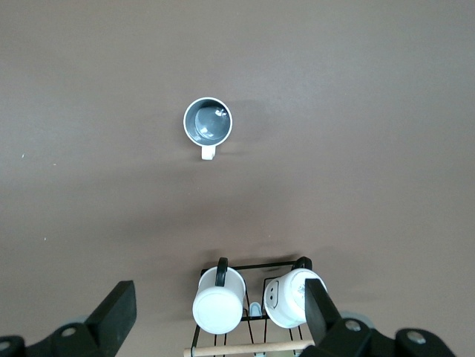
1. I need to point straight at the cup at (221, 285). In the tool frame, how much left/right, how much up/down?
The gripper should go 18 millimetres left and 166 millimetres down.
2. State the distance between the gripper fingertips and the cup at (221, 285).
The cup at (221, 285) is 366 millimetres away.
